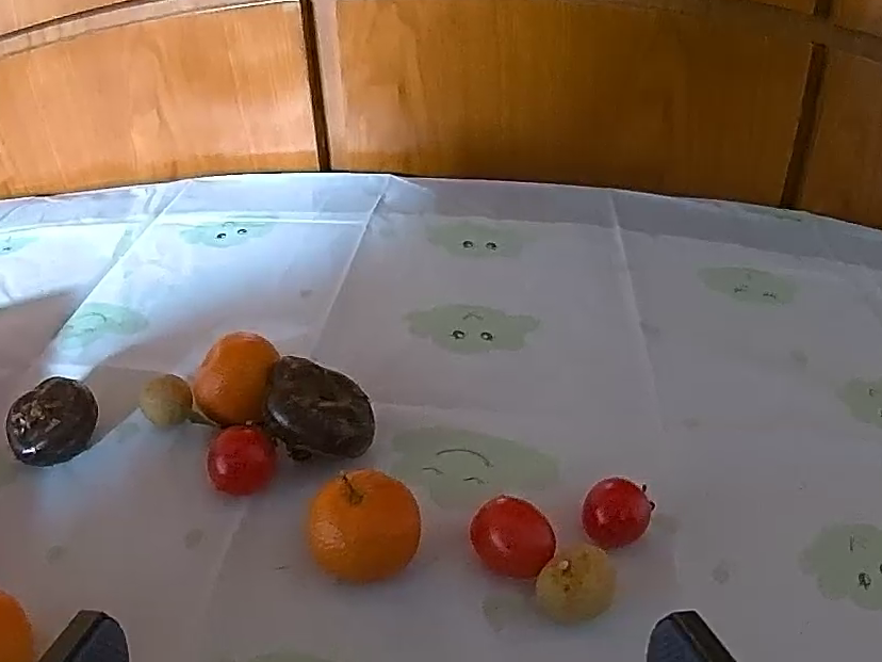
(1) What gripper opening do I need for the yellowish fruit @ (573, 583)?
(A) 28 mm
(B) 61 mm
(C) 131 mm
Solution: A
(2) Quick check: the red tomato wider than 14 mm?
(A) Yes
(B) No
Solution: A
(3) Could you tell me how far apart the small pale fruit @ (164, 399) and the dark wrinkled fruit @ (50, 418) really are?
(A) 5 mm
(B) 53 mm
(C) 24 mm
(D) 11 mm
Solution: B
(4) Give the depth of the desk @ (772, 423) relative to the camera.
(A) 277 mm
(B) 149 mm
Solution: A
(5) Compare the depth of the red tomato and the yellowish fruit @ (573, 583). Which is farther?
(A) the red tomato
(B) the yellowish fruit
Solution: A
